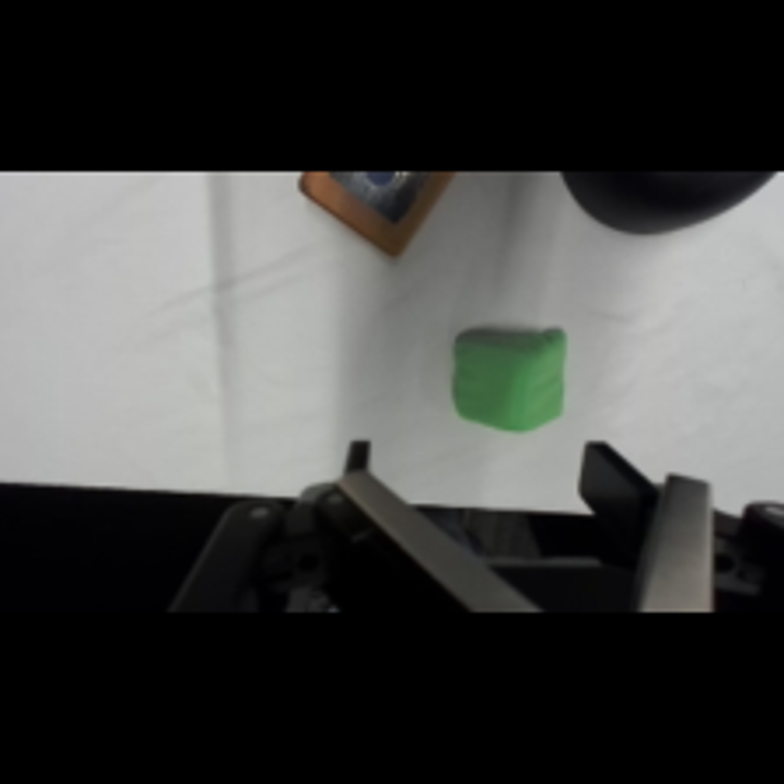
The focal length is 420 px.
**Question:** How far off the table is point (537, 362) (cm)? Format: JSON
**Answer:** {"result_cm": 4.3}

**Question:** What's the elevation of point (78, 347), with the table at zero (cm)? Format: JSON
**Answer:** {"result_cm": 0.0}

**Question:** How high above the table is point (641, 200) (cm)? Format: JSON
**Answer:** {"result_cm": 4.2}

